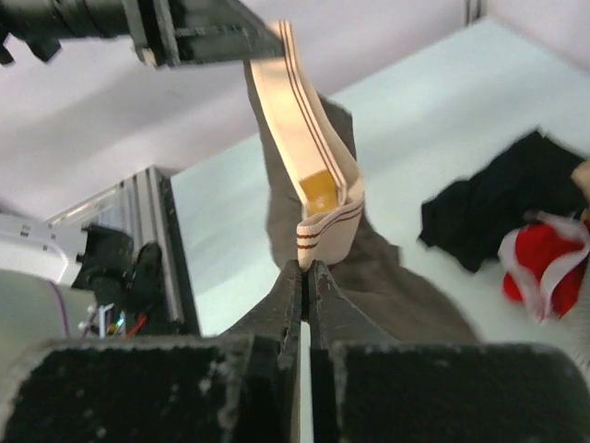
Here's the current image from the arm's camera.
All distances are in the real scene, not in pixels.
distance the spot at (x=439, y=361) to the spot at (x=169, y=231) ... 718 millimetres
estimated depth of the spot at (x=169, y=231) ... 711 millimetres
closest between the spot at (x=112, y=348) and the spot at (x=422, y=218) ... the spot at (x=112, y=348)
